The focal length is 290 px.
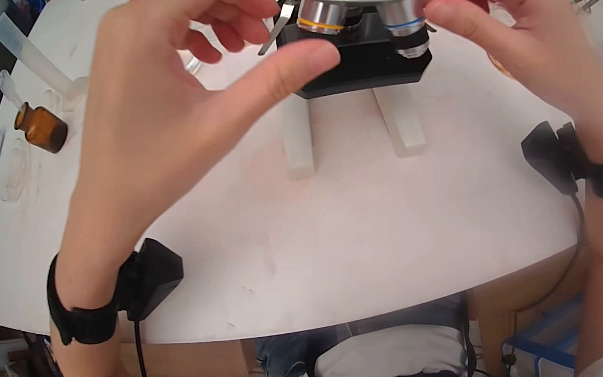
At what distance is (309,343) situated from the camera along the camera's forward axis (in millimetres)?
337

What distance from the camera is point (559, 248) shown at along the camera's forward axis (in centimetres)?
19.4

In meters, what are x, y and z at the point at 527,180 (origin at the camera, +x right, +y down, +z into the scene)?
(0.203, -0.009, 0.207)

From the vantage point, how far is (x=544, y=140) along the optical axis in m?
0.16

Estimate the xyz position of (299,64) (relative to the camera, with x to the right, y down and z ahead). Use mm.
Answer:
(-2, -43, 96)

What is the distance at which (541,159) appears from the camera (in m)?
0.16

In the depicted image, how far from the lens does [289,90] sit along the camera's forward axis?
100 millimetres

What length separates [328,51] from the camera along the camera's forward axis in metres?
0.10

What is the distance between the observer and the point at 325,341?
321 mm

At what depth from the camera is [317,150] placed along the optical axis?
9.27 inches

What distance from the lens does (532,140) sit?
0.17m
